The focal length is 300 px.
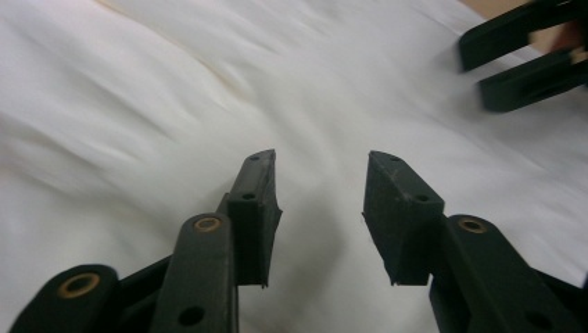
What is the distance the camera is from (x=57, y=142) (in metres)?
0.17

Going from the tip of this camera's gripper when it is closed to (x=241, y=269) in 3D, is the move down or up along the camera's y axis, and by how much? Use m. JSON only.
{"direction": "down", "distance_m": 0.021}

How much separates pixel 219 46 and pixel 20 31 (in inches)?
5.70

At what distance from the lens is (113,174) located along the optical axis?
16.9cm

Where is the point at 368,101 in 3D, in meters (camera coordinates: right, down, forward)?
(0.054, -0.047, 0.219)

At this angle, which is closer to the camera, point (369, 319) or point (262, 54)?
point (369, 319)

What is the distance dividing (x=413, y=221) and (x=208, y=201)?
12.2 cm

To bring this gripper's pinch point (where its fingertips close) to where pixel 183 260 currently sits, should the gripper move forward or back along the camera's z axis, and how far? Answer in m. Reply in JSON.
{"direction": "back", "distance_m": 0.052}

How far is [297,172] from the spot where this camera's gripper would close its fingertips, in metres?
0.07

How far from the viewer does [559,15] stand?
18.7 centimetres

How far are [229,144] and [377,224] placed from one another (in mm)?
118

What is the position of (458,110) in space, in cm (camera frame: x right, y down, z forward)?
(12.2, -4.2, 22.2)

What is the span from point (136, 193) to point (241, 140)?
0.219 feet

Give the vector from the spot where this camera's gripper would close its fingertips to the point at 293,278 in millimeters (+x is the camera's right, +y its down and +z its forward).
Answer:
(-10, 49, 38)

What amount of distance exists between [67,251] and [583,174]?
1.038 ft

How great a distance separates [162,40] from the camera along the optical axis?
23.1 cm

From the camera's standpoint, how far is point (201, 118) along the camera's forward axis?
0.637ft

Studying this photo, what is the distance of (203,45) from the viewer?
22.9 cm

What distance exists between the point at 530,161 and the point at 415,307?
137 millimetres

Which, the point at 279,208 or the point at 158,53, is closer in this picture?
the point at 279,208

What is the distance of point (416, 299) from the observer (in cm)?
15.4

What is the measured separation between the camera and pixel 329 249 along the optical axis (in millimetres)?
162

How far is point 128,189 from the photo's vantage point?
165 mm

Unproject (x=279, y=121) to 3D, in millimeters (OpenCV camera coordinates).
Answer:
(-10, -30, 200)
